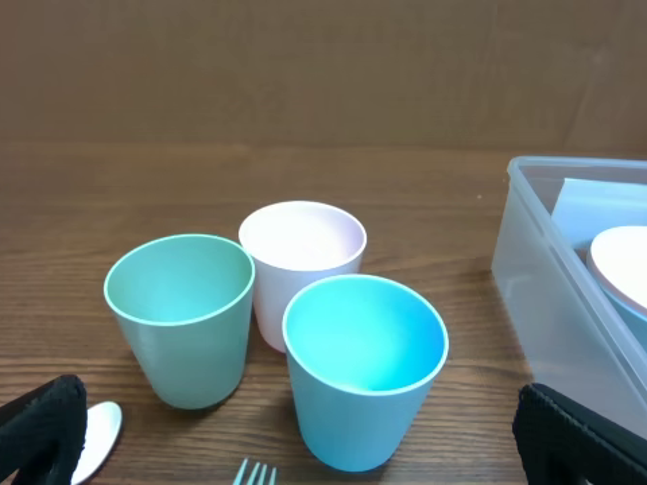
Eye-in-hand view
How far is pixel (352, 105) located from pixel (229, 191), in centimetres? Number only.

20.3

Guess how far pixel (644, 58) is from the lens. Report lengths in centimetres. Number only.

55.2

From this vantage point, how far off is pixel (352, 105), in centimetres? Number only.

56.3

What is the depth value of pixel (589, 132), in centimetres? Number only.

60.4

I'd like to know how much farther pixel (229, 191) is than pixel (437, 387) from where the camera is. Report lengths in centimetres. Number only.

19.5

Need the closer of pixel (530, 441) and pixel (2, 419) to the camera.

pixel (2, 419)

